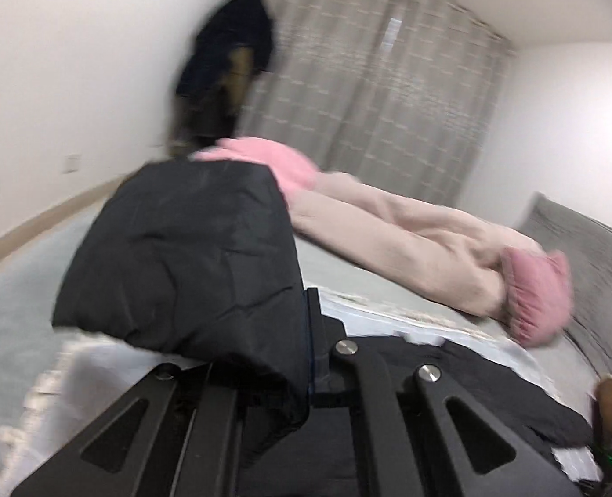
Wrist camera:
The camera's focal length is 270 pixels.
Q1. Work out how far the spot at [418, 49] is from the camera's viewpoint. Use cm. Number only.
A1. 154.7

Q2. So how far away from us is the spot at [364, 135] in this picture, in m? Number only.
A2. 1.866

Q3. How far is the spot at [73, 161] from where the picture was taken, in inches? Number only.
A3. 31.0

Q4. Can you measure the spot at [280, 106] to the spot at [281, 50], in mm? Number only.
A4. 427

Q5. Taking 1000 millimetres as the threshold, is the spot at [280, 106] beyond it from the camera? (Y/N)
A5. Y

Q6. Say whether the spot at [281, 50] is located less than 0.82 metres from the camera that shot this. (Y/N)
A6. N

